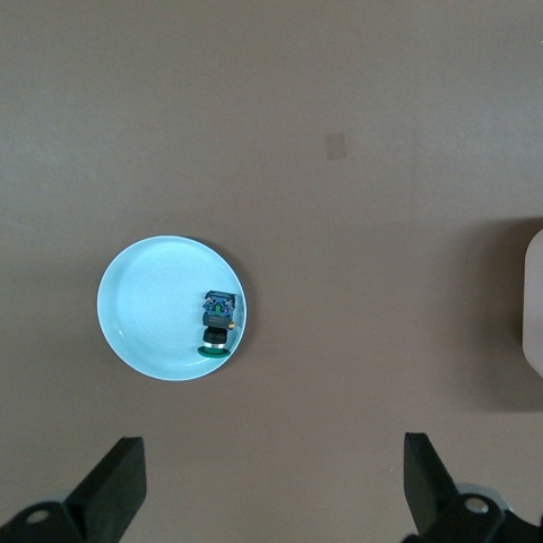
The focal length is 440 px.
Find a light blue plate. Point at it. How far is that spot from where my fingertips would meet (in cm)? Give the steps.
Where the fingertips would meet: at (277, 442), depth ~ 16.4 cm
Light blue plate: at (156, 283), depth ~ 55.1 cm
Forward = object depth - fingertip depth = 55.1 - 16.4 = 38.7 cm
Right of the fingertips ~ -17.6 cm
Down from the fingertips ~ -5.4 cm
Distance = sqrt(forward**2 + right**2 + down**2) = sqrt(38.7**2 + (-17.6)**2 + (-5.4)**2) = 42.9 cm
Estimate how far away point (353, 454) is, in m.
0.593
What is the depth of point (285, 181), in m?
0.529
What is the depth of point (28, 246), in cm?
54.5
